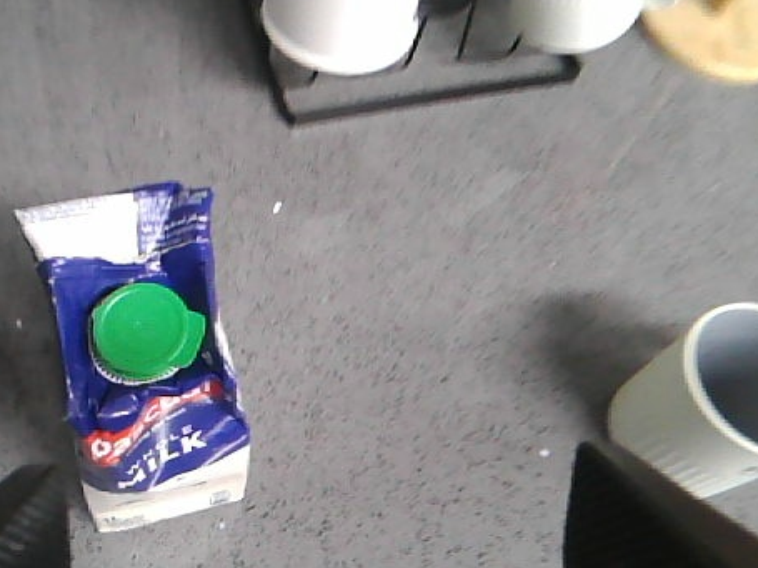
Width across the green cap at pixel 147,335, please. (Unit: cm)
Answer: About 3.6 cm.
